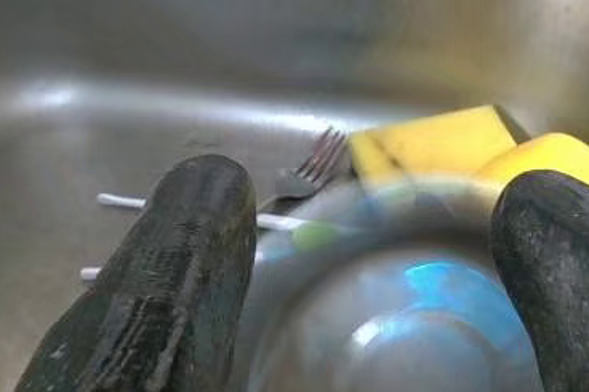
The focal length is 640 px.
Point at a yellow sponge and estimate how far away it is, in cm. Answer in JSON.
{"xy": [448, 143], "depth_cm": 37.1}
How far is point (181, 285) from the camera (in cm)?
6.5
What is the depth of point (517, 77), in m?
0.378
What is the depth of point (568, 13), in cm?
34.3
